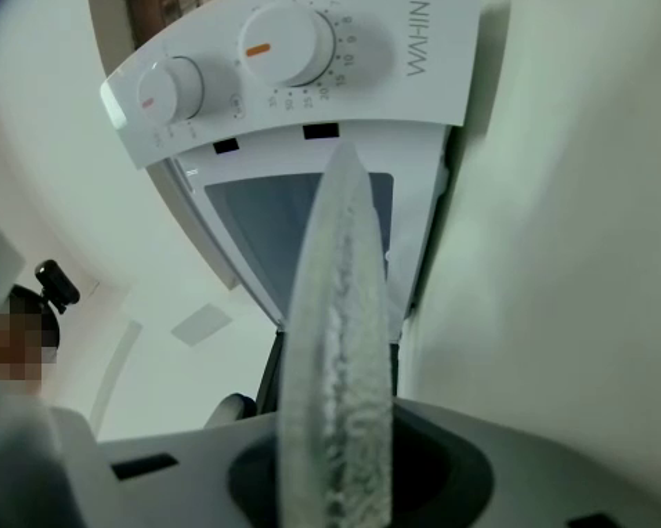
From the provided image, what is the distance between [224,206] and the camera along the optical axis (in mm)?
212

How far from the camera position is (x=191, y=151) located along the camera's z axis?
159 mm

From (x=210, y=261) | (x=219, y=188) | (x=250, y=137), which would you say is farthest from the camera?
(x=210, y=261)

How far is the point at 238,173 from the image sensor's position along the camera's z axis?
169mm

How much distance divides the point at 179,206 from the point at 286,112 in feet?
2.112

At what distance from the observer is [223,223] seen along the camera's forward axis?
218 mm

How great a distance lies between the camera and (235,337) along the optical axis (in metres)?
0.820

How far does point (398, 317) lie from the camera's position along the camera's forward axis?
294mm

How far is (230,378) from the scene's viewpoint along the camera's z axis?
0.704m

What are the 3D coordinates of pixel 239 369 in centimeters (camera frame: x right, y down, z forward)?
(-36.0, 39.5, 72.2)

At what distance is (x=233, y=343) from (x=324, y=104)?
90.9 cm

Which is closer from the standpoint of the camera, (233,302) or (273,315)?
(273,315)

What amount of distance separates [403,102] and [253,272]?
0.247 meters

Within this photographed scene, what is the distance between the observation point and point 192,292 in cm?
76.3

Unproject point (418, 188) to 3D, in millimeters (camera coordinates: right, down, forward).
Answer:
(65, -59, 148)

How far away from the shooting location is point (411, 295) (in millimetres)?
253

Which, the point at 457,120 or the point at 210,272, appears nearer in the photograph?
the point at 457,120

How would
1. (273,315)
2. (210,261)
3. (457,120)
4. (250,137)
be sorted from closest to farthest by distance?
(457,120)
(250,137)
(273,315)
(210,261)

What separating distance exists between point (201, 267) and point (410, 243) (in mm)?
750

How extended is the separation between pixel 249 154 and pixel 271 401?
0.337 m

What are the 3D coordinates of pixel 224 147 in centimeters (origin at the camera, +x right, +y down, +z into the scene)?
(-8.5, -9.3, 15.3)

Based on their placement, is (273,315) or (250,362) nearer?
(273,315)

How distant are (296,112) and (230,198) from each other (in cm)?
13.2
